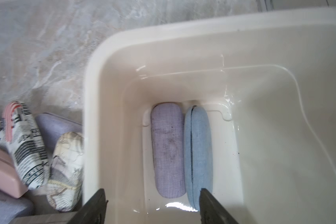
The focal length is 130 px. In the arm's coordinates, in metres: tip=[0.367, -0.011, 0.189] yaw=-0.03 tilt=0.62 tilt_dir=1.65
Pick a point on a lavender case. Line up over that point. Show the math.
Lavender case: pixel (167, 151)
Spot straight below the gripper: (157, 163)
Error right in the picture ≈ 0.017 m
Error up in the picture ≈ 0.020 m
Picture right, in the arm's axes = (cos(yaw), sin(yaw)) = (cos(-0.03), sin(-0.03)) = (1.000, -0.030)
Picture up, in the arm's axes = (-sin(yaw), cos(yaw)) = (0.030, 1.000)
Move = error right × picture right + error up × picture up = 0.017 × (1.000, -0.030) + 0.020 × (0.030, 1.000) = (0.018, 0.019) m
Goal = tip + move = (0.367, -0.011) + (0.018, 0.019) = (0.385, 0.008) m
Length of the move = √(0.018² + 0.019²) = 0.026 m
Already lined up (within 0.02 m)? 0.026 ≥ 0.02, so no
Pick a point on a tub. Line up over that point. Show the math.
Tub: pixel (87, 124)
Spot straight below the gripper: (157, 163)
Error right in the picture ≈ -0.050 m
Error up in the picture ≈ 0.048 m
Picture right, in the arm's axes = (cos(yaw), sin(yaw)) = (cos(-0.03), sin(-0.03)) = (1.000, -0.030)
Picture up, in the arm's axes = (-sin(yaw), cos(yaw)) = (0.030, 1.000)
Move = error right × picture right + error up × picture up = -0.050 × (1.000, -0.030) + 0.048 × (0.030, 1.000) = (-0.049, 0.050) m
Goal = tip + move = (0.367, -0.011) + (-0.049, 0.050) = (0.318, 0.039) m
Length of the move = √((-0.049)² + 0.050²) = 0.070 m
Already lined up (within 0.02 m)? 0.070 ≥ 0.02, so no
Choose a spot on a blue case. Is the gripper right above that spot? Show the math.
Blue case: pixel (198, 157)
Spot straight below the gripper: (157, 163)
Error right in the picture ≈ 0.068 m
Error up in the picture ≈ 0.012 m
Picture right, in the arm's axes = (cos(yaw), sin(yaw)) = (cos(-0.03), sin(-0.03)) = (1.000, -0.030)
Picture up, in the arm's axes = (-sin(yaw), cos(yaw)) = (0.030, 1.000)
Move = error right × picture right + error up × picture up = 0.068 × (1.000, -0.030) + 0.012 × (0.030, 1.000) = (0.068, 0.010) m
Goal = tip + move = (0.367, -0.011) + (0.068, 0.010) = (0.435, -0.001) m
Length of the move = √(0.068² + 0.010²) = 0.069 m
Lined up (within 0.02 m)? 0.069 ≥ 0.02, so no
